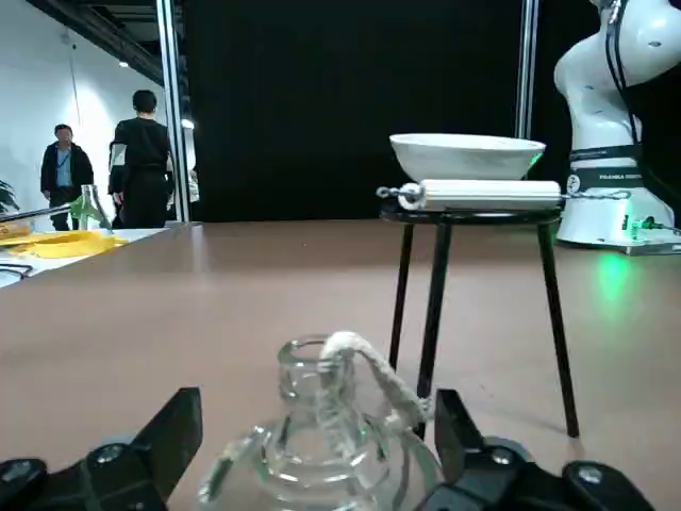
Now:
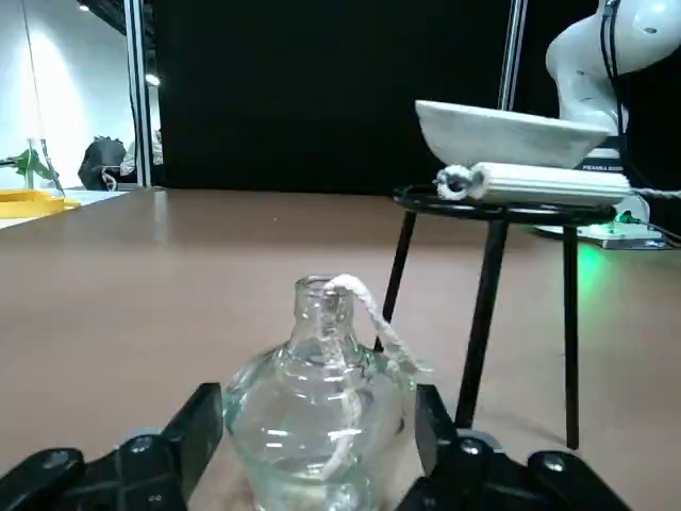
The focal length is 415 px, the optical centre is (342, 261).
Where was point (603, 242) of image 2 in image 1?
[627, 248]
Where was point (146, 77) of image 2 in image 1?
[182, 121]
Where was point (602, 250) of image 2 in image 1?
[627, 257]
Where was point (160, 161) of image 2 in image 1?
[196, 198]
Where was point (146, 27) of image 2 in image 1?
[181, 77]
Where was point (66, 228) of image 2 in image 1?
[116, 263]
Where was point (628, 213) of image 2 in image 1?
[650, 219]
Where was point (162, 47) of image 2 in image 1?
[195, 94]
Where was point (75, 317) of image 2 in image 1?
[129, 336]
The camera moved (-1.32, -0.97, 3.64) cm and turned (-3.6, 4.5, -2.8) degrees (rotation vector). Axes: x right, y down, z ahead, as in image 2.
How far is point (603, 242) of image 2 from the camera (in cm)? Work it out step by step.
Match in image 1: (627, 248)
Lens distortion: small
Without the rotation = (627, 248) rotated by (3.6, -4.5, 2.8) degrees = (583, 236)
Shift in x = 583 - 603 = -20 px
Pixels from centre = 583 - 342 = 241 px
Depth = (focal length · move right - pixels from centre · move ahead) / shift = (415 · (-1.32) - 241 · 3.64) / (-20) = (-547.8 - 877.24) / (-20) = -1425.04 / (-20) = 71.3 cm
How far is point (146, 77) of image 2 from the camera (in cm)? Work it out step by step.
Match in image 1: (182, 121)
Lens distortion: small
Without the rotation = (182, 121) rotated by (3.6, -4.5, 2.8) degrees = (147, 77)
Shift in x = 147 - 146 = 1 px, too small to triangulate
Depth by eye ≈ 122.3 cm
